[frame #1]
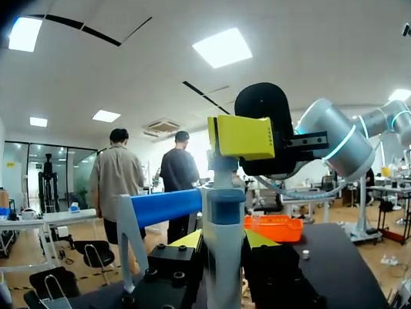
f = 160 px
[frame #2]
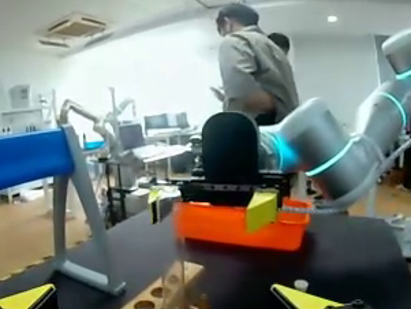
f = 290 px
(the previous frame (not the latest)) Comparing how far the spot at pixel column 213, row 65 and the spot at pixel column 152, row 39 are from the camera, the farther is the spot at pixel column 213, row 65.
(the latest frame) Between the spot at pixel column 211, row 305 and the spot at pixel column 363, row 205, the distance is 10.6 feet.
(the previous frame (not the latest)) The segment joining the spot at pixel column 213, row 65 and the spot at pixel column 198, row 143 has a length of 12.9 feet.
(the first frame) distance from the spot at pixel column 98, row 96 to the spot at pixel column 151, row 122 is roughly 5.9 feet
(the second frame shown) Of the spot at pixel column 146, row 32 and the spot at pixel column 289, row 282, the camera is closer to the spot at pixel column 289, row 282.
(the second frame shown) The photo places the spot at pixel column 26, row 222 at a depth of 9.5 feet.
